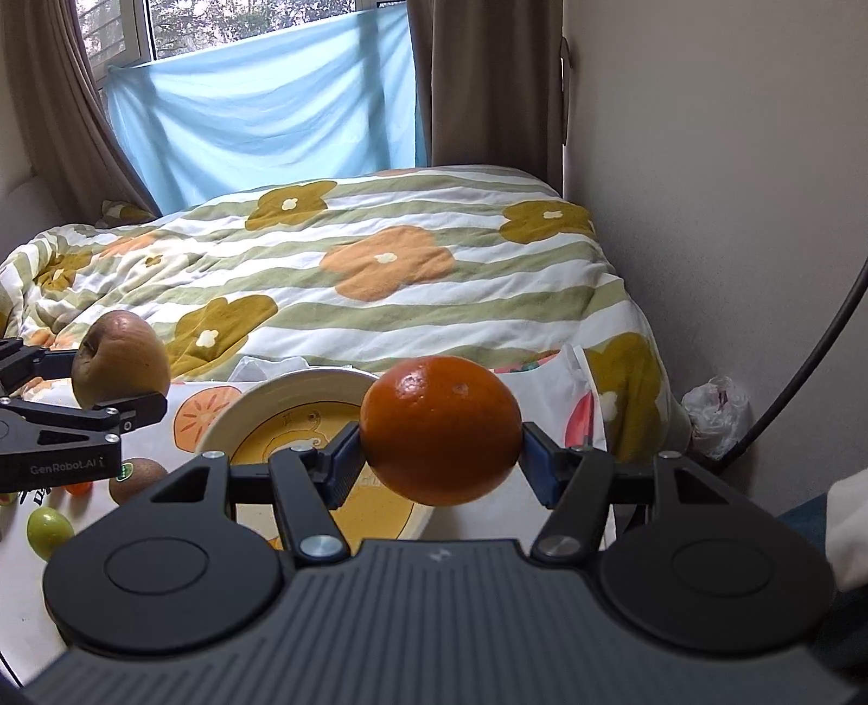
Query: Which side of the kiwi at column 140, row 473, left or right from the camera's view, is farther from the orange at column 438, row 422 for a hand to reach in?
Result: Left
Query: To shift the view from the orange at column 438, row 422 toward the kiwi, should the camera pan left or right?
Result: Left
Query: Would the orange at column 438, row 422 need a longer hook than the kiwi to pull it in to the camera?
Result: No
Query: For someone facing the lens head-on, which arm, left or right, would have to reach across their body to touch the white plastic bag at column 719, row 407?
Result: Right
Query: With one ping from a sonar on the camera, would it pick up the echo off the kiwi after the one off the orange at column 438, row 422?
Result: Yes
